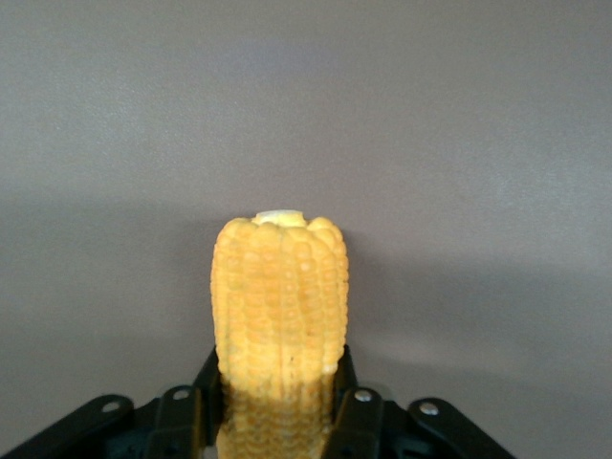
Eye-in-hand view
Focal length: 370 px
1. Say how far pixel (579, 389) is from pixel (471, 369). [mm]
Approximately 50 mm.
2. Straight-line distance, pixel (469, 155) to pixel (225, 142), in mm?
approx 104 mm
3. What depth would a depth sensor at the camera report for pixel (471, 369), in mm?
Roughly 164 mm from the viewpoint.
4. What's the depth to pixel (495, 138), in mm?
About 156 mm.
